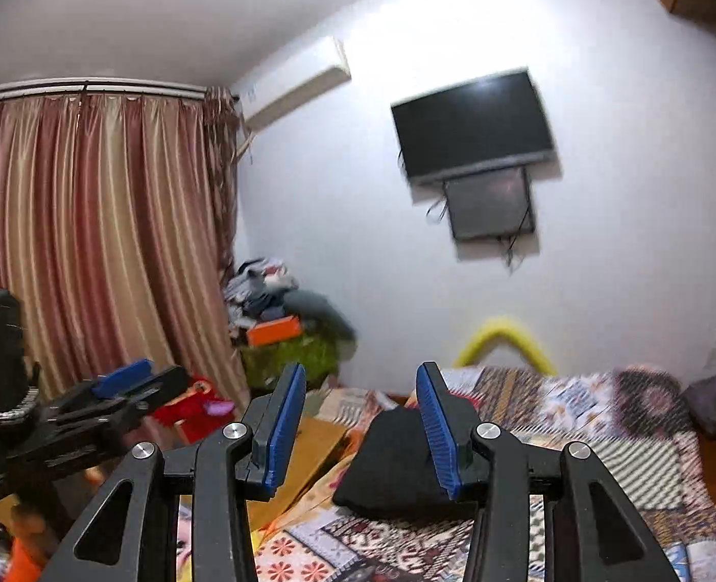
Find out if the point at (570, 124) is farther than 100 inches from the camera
no
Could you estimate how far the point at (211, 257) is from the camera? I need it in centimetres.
185.8 centimetres
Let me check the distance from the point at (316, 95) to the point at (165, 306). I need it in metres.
1.579 metres
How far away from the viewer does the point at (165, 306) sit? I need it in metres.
1.566 metres
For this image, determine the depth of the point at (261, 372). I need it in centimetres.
172.2 centimetres
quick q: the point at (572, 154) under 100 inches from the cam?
yes
